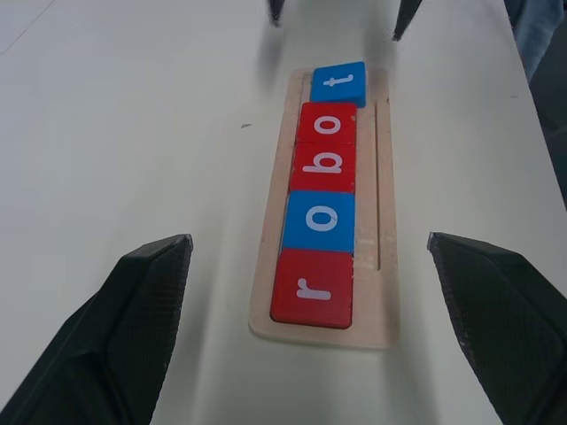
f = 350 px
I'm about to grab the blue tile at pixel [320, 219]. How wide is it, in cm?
Approx. 3.1 cm
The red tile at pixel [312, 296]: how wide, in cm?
Approx. 3.1 cm
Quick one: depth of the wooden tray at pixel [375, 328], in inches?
Approx. 5.4 in
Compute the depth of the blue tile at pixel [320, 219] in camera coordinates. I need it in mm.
Approx. 159 mm
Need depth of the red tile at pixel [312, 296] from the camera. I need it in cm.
Approx. 14.0 cm
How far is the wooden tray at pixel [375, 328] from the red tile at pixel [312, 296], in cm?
Approx. 2.7 cm
